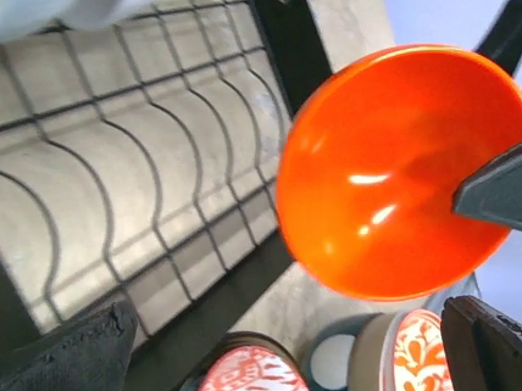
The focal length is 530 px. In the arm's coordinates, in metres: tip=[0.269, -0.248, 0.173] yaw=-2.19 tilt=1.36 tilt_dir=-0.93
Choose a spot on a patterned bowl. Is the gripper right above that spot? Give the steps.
Patterned bowl: at (418, 385)
Where the gripper would land: (19, 345)
Error right in the image: about 0.243 m
Error up in the image: about -0.006 m
Image right, in the arm's axes = (cos(yaw), sin(yaw)) = (cos(-2.19), sin(-2.19)) = (-0.580, -0.814)
Image up, in the arm's axes = (-sin(yaw), cos(yaw)) = (0.814, -0.580)
Move = error right * image right + error up * image up = 0.243 * (-0.580, -0.814) + (-0.006) * (0.814, -0.580) = (-0.146, -0.194) m
Target = tip + move = (0.269, -0.248) + (-0.146, -0.194) = (0.123, -0.442) m
Length of the move = sqrt((-0.146)^2 + (-0.194)^2) = 0.243 m
Lined up (within 0.02 m)? 0.243 >= 0.02, so no
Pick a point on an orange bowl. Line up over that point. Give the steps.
Orange bowl: at (418, 113)
Where the gripper would land: (19, 345)
Error right in the image: about 0.061 m
Error up in the image: about 0.090 m
Image right, in the arm's axes = (cos(yaw), sin(yaw)) = (cos(-2.19), sin(-2.19)) = (-0.580, -0.814)
Image up, in the arm's axes = (-sin(yaw), cos(yaw)) = (0.814, -0.580)
Move = error right * image right + error up * image up = 0.061 * (-0.580, -0.814) + 0.090 * (0.814, -0.580) = (0.038, -0.102) m
Target = tip + move = (0.269, -0.248) + (0.038, -0.102) = (0.307, -0.350) m
Length of the move = sqrt(0.038^2 + (-0.102)^2) = 0.109 m
Lined up before the move (within 0.02 m)? 0.109 >= 0.02, so no
